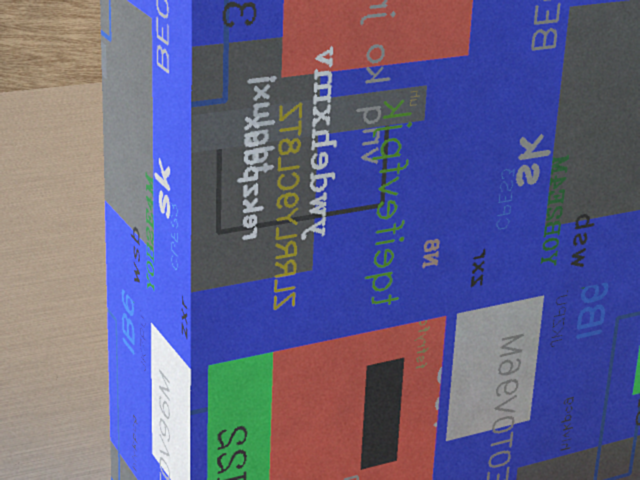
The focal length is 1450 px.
Checking: how far is the point at (99, 426) from my camera right now? [mm] Answer: ~625 mm
Estimate the distance from the camera to the point at (286, 340). [mm] Answer: ~329 mm
What distance separates the point at (271, 178) from the camera? [mm] Answer: ~311 mm
